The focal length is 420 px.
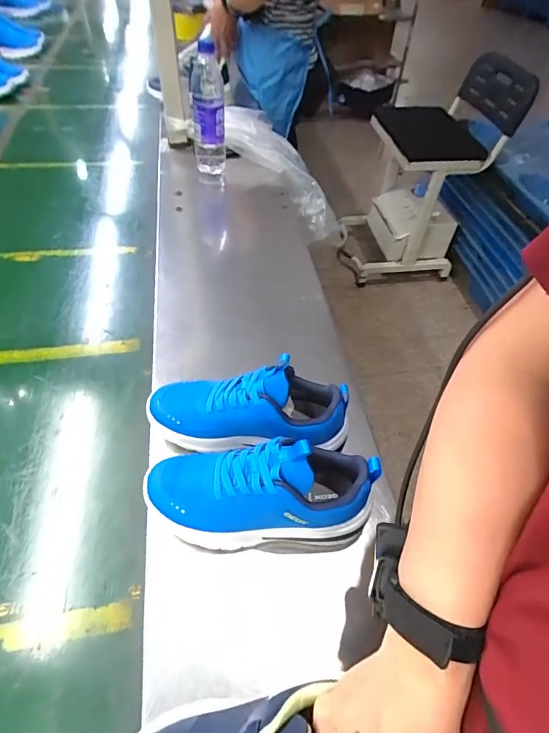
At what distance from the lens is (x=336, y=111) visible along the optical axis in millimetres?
2503

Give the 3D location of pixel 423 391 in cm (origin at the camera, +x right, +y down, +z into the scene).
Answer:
(52.9, 8.9, 149.0)

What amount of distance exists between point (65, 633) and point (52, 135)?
1.102 metres

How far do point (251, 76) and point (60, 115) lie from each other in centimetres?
50.0

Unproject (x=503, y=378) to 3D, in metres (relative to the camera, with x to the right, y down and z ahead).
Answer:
(0.136, 0.007, 0.249)

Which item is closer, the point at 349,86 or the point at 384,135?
the point at 384,135

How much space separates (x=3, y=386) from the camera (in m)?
0.559

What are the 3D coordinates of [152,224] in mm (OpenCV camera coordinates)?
(-225, -262, 775)

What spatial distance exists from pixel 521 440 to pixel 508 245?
4.841ft

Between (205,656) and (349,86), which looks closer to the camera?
(205,656)

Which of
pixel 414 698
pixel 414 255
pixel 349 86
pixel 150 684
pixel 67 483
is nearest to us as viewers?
pixel 414 698

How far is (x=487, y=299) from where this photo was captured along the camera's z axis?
163.2cm

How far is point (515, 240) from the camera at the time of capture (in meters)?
1.443

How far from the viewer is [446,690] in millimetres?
250

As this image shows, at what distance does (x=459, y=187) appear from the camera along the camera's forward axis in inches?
59.04

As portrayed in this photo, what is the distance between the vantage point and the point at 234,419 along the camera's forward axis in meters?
0.438

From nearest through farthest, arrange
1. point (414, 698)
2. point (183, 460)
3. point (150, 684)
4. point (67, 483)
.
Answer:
point (414, 698) < point (150, 684) < point (183, 460) < point (67, 483)

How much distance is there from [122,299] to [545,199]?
1.461m

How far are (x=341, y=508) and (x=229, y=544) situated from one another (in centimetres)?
11.7

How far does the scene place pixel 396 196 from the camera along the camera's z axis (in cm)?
178.1

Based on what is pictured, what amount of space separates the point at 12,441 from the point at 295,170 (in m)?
0.749

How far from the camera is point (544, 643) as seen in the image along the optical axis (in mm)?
205

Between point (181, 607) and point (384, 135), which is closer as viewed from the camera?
point (181, 607)
